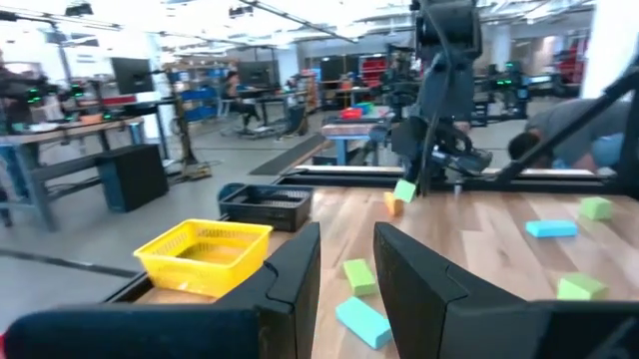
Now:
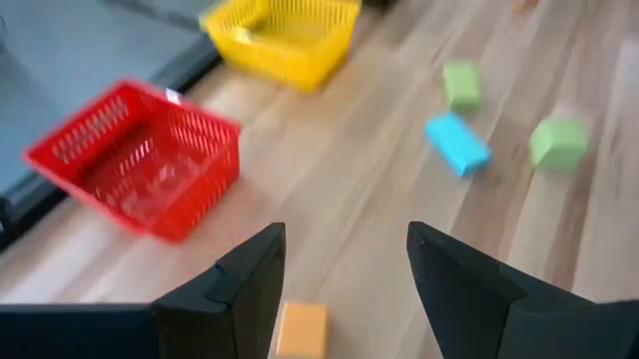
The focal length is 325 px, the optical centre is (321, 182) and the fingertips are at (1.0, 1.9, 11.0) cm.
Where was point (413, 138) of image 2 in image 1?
[329, 321]
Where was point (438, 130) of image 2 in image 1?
[347, 312]
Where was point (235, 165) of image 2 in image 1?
out of view
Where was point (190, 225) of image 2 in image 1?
out of view
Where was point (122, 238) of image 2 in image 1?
out of view
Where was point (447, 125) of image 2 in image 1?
[354, 307]
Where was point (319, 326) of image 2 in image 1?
out of view
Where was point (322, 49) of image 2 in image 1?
[240, 259]
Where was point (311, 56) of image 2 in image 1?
[231, 267]
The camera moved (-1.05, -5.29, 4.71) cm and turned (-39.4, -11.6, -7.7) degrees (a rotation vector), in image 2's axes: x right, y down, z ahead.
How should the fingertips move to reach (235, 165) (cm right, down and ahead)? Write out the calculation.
Same point in image 1: out of view, so can't triangulate
Depth ~ 28.5 cm
Right of the camera = (x - centre x) * depth / focal length = (235 - 321) * 28.5 / 325 = -7.5 cm
Down from the camera = (y - centre y) * depth / focal length = (165 - 182) * 28.5 / 325 = -1.5 cm
From the fingertips = (right, down, depth) - fingertips = (-7.5, -1.5, 28.5) - (1.0, 1.9, 11.0) = (-8.5, -3.4, 17.5) cm
If I closed now, would that point be between the fingertips? no
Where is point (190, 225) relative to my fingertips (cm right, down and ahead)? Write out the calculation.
Same point in image 1: out of view, so can't triangulate
Depth ~ 26.8 cm
Right of the camera = (x - centre x) * depth / focal length = (190 - 321) * 26.8 / 325 = -10.8 cm
Down from the camera = (y - centre y) * depth / focal length = (225 - 182) * 26.8 / 325 = 3.5 cm
From the fingertips = (right, down, depth) - fingertips = (-10.8, 3.5, 26.8) - (1.0, 1.9, 11.0) = (-11.8, 1.6, 15.8) cm
If I closed now, would that point be between the fingertips? no
